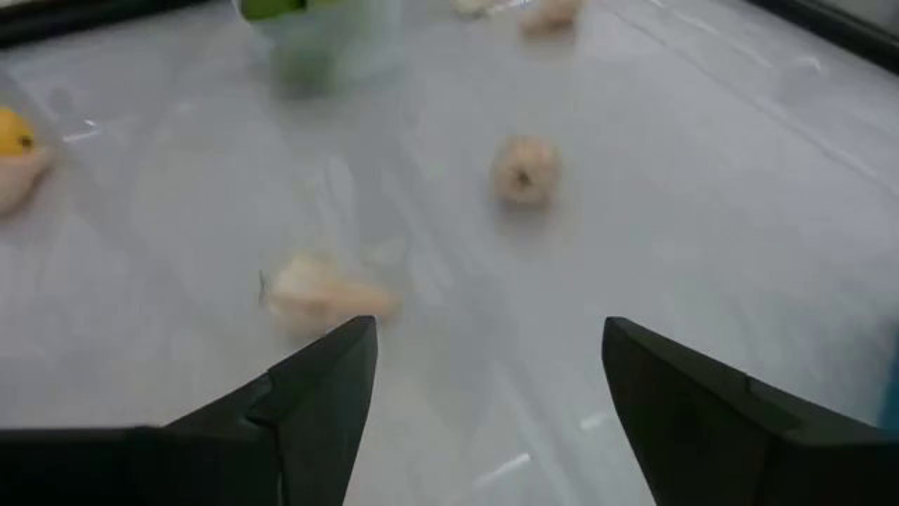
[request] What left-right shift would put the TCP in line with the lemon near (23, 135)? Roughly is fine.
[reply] Something like 317 mm left.
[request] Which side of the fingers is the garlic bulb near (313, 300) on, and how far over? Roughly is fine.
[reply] Something like 78 mm left.
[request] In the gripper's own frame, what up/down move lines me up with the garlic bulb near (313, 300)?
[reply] It's 41 mm down.
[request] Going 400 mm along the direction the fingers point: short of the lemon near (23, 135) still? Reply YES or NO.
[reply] NO
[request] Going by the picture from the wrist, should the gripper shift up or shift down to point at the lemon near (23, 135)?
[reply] Up, in the camera frame.
